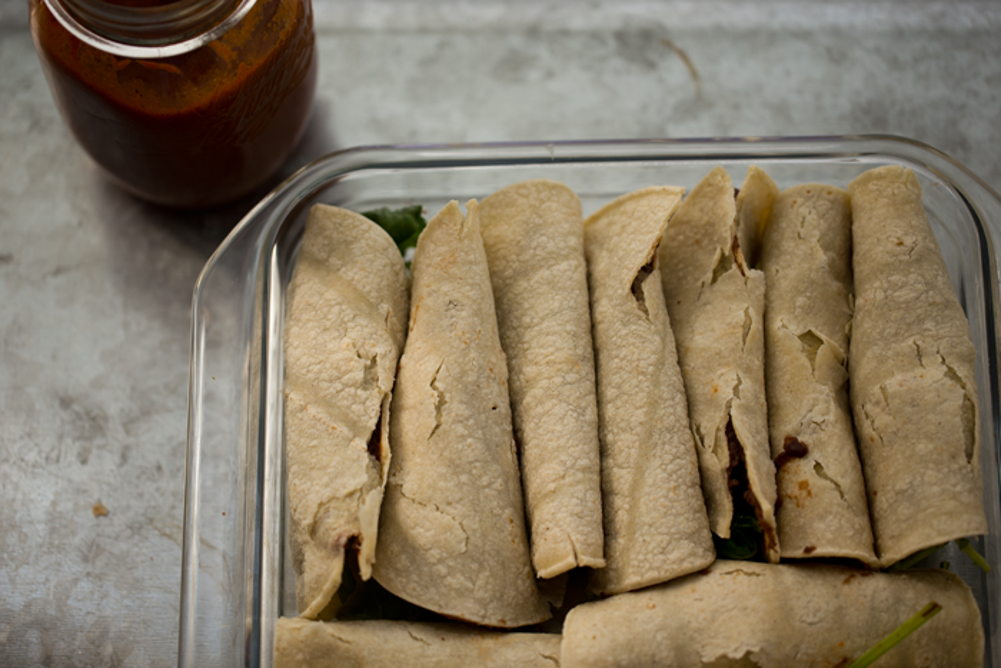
The estimated width of the rolled tortilla at (455, 447) is 0.038 meters.
The rolled tortilla at (455, 447) lies at roughly 0.401 meters from the camera.
Physically, the rolled tortilla at (455, 447) is about 0.135 meters in length.
